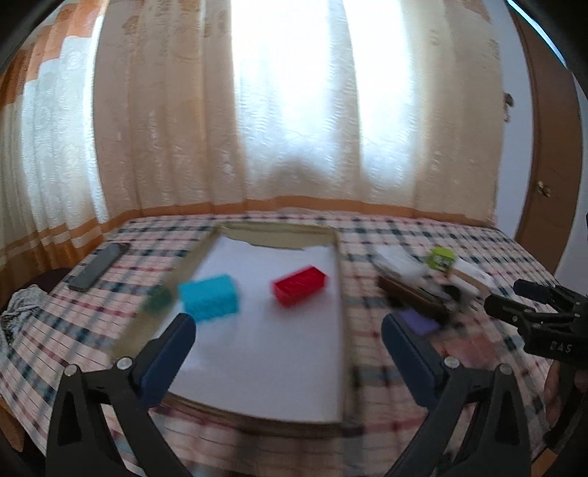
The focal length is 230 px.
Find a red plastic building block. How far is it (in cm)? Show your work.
Pixel: (299, 285)
Edge pixels: (273, 297), (327, 274)
Size in the image = sqrt((327 - 273)^2 + (297 - 274)^2) = 59 px
Actual size ≈ 7.2 cm
Depth = focal length * actual size / size in the image = 230 * 7.2 / 59 = 28.1 cm
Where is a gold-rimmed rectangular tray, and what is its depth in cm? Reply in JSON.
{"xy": [337, 294], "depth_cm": 27.5}
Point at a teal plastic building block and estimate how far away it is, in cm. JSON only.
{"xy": [208, 303], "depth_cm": 22.5}
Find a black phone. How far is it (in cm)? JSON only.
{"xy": [97, 266], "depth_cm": 31.5}
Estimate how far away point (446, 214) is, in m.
0.51
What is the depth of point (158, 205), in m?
0.53
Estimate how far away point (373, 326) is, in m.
0.23
